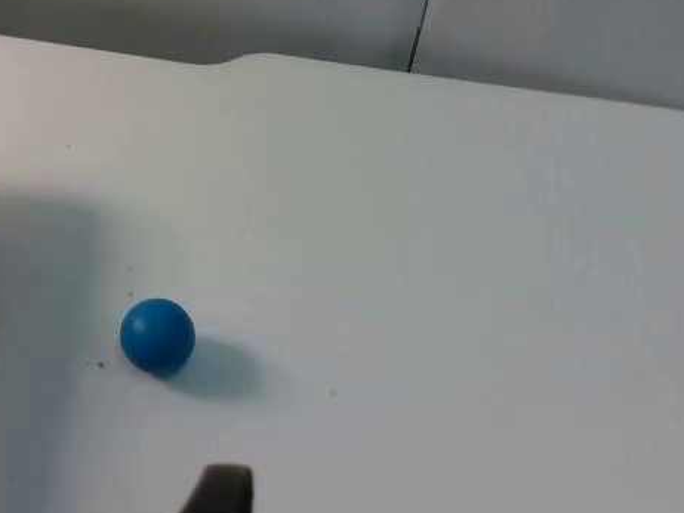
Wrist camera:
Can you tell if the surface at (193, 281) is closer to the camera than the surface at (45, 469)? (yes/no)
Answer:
No
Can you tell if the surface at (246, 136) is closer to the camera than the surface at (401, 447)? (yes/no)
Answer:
No
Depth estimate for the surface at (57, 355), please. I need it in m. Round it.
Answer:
0.52 m
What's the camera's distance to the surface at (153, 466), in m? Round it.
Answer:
0.49 m
